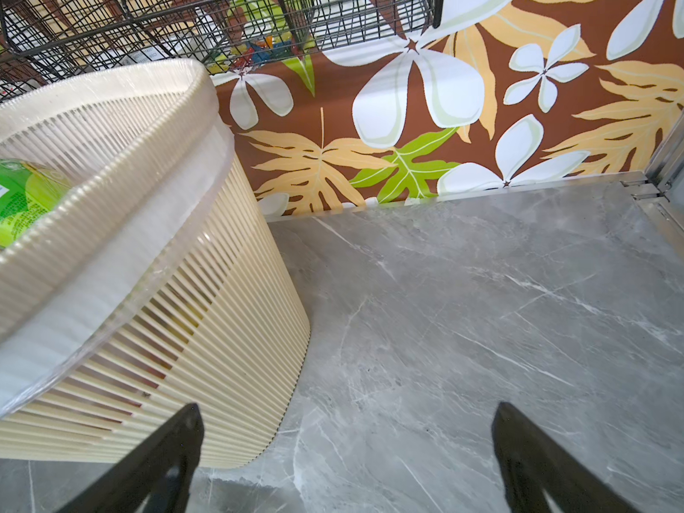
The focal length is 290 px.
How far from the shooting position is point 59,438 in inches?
5.75

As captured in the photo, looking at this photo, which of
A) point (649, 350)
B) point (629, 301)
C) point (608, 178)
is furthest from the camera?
point (608, 178)

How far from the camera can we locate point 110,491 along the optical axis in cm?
6.4

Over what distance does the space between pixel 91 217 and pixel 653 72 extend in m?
0.593

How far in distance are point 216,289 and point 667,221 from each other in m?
0.570

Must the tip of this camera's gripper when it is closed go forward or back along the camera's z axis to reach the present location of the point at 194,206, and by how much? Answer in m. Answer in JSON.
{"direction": "forward", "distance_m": 0.075}

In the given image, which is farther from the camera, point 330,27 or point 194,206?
point 330,27

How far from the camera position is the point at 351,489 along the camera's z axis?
0.285m

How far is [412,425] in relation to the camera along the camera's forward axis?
0.305m

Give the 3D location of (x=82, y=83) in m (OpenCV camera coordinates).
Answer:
(-0.230, -0.144, 0.257)

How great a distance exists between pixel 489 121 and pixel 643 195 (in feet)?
0.831

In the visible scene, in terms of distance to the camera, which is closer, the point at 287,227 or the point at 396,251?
the point at 396,251

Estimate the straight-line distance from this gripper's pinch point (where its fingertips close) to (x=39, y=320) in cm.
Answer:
12.1

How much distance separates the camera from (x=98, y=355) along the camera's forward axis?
0.138 metres

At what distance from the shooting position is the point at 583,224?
1.330ft

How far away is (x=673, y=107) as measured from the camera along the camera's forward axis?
0.391 meters

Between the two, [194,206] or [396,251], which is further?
[396,251]

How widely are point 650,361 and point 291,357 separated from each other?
0.379 m

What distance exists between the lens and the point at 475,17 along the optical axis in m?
0.335

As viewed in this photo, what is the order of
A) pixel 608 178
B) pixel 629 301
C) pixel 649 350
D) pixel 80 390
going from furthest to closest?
1. pixel 608 178
2. pixel 629 301
3. pixel 649 350
4. pixel 80 390

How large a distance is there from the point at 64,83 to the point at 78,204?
0.239 meters

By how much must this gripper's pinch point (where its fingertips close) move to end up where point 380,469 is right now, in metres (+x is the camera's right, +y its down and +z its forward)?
(0.039, 0.150, 0.195)

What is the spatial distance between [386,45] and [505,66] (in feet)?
0.515

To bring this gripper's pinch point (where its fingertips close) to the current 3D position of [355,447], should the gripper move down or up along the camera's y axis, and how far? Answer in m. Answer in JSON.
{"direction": "down", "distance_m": 0.139}

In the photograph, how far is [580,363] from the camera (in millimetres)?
306

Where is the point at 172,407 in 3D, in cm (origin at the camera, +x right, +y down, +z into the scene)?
(-10.9, 9.1, 18.7)

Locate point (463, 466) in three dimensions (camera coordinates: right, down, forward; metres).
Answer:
(0.116, 0.189, 0.277)
